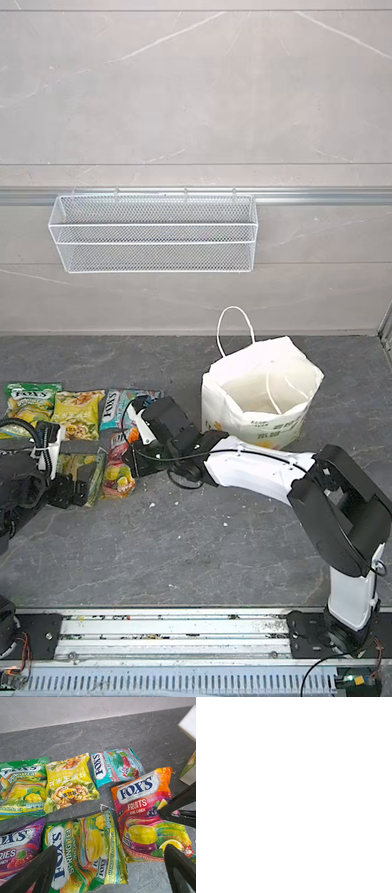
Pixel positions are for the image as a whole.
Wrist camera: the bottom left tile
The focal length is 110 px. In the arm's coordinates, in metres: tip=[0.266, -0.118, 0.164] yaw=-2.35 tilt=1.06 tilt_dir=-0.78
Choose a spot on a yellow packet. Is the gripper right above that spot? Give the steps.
Yellow packet: at (69, 783)
Spot straight below the gripper: (109, 860)
Error right in the image ≈ -0.092 m
Error up in the image ≈ 0.141 m
Image right, in the arm's axes = (cos(yaw), sin(yaw)) = (cos(-2.35), sin(-2.35)) = (-0.703, -0.711)
Image up, in the arm's axes = (-sin(yaw), cos(yaw)) = (0.711, -0.703)
Move = error right × image right + error up × image up = -0.092 × (-0.703, -0.711) + 0.141 × (0.711, -0.703) = (0.165, -0.034) m
Goal = tip + move = (0.266, -0.118) + (0.165, -0.034) = (0.431, -0.152) m
Length of the move = √(0.165² + (-0.034)²) = 0.168 m
Lined up (within 0.02 m)? 0.168 ≥ 0.02, so no
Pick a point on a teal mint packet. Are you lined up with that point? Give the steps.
Teal mint packet: at (115, 766)
Spot straight below the gripper: (109, 860)
Error right in the image ≈ 0.017 m
Error up in the image ≈ 0.204 m
Image right, in the arm's axes = (cos(yaw), sin(yaw)) = (cos(-2.35), sin(-2.35)) = (-0.703, -0.711)
Image up, in the arm's axes = (-sin(yaw), cos(yaw)) = (0.711, -0.703)
Move = error right × image right + error up × image up = 0.017 × (-0.703, -0.711) + 0.204 × (0.711, -0.703) = (0.133, -0.155) m
Goal = tip + move = (0.266, -0.118) + (0.133, -0.155) = (0.399, -0.273) m
Length of the move = √(0.133² + (-0.155)²) = 0.204 m
Lined up (within 0.02 m)? 0.204 ≥ 0.02, so no
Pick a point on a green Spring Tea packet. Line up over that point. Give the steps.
Green Spring Tea packet: at (19, 785)
Spot straight below the gripper: (109, 860)
Error right in the image ≈ -0.210 m
Error up in the image ≈ 0.140 m
Image right, in the arm's axes = (cos(yaw), sin(yaw)) = (cos(-2.35), sin(-2.35)) = (-0.703, -0.711)
Image up, in the arm's axes = (-sin(yaw), cos(yaw)) = (0.711, -0.703)
Move = error right × image right + error up × image up = -0.210 × (-0.703, -0.711) + 0.140 × (0.711, -0.703) = (0.247, 0.051) m
Goal = tip + move = (0.266, -0.118) + (0.247, 0.051) = (0.513, -0.067) m
Length of the move = √(0.247² + 0.051²) = 0.252 m
Lined up already (within 0.02 m)? 0.252 ≥ 0.02, so no
